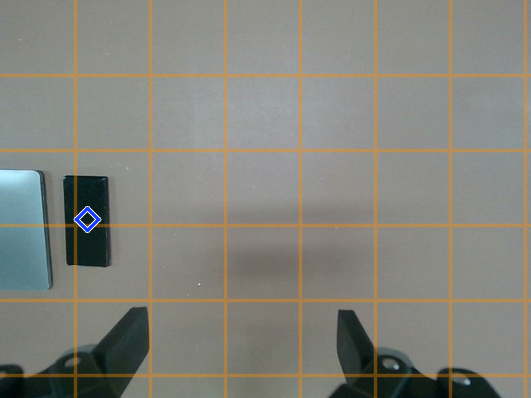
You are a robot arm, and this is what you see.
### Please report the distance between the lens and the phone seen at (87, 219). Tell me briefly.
I'd estimate 21.3 in.

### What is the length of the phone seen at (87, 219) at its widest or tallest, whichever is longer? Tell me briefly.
It comes to about 6.1 in.

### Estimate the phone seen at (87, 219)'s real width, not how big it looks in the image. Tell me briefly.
3.0 in or so.

